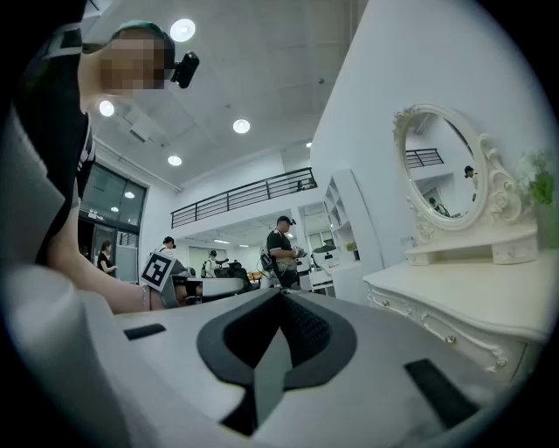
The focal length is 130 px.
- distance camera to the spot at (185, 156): 439.6 cm
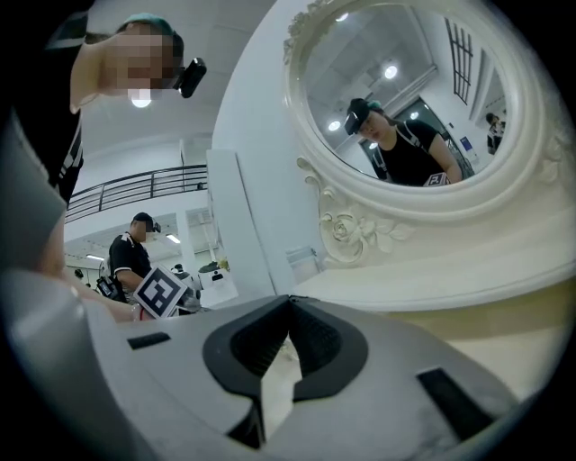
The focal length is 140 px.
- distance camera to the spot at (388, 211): 20.3 cm
